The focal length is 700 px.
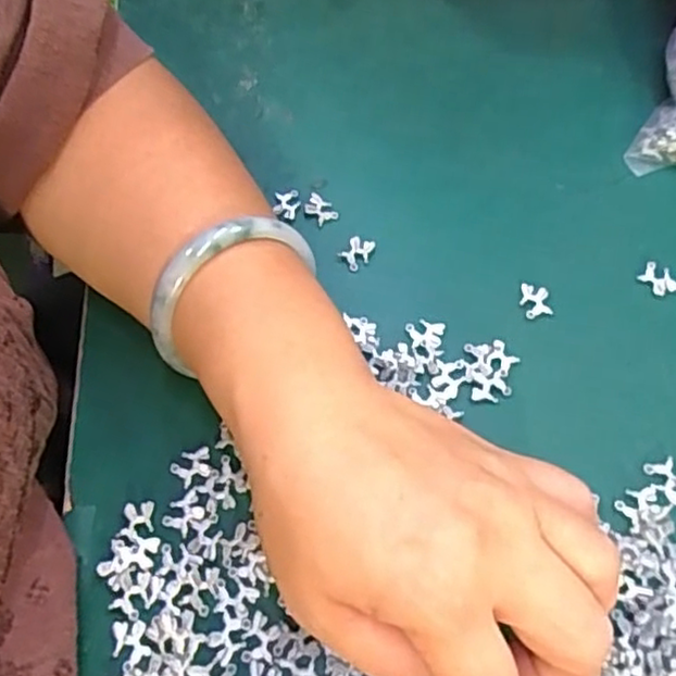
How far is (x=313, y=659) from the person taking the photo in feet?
0.818

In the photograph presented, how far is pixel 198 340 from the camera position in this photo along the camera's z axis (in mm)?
236

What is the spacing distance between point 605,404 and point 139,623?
195 millimetres

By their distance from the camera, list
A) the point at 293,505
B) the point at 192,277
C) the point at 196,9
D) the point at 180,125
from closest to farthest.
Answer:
1. the point at 293,505
2. the point at 192,277
3. the point at 180,125
4. the point at 196,9

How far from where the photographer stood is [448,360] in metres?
0.296

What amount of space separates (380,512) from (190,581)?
0.095 metres

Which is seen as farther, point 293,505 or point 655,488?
point 655,488

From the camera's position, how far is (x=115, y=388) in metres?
0.294

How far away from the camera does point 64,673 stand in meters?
0.231

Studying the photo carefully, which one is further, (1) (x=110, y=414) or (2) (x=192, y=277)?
(1) (x=110, y=414)

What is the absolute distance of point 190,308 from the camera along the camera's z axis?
236 millimetres

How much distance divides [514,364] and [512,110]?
0.142 meters

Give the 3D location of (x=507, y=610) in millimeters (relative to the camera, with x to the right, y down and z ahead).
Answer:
(47, 75, 207)

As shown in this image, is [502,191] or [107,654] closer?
[107,654]

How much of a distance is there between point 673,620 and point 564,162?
20.0 centimetres

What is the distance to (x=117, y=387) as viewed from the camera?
0.295 meters

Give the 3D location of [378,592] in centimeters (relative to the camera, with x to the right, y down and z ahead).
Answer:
(1.1, 6.8, 19.8)

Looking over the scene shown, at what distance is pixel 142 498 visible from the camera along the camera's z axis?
274 millimetres

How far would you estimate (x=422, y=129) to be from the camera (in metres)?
0.352

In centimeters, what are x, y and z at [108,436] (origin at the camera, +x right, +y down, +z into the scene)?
(-9.4, 4.0, 28.6)

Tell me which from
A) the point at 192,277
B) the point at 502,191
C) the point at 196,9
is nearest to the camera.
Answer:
the point at 192,277

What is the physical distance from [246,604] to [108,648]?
0.050 metres

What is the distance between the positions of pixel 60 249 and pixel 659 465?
24.9 centimetres
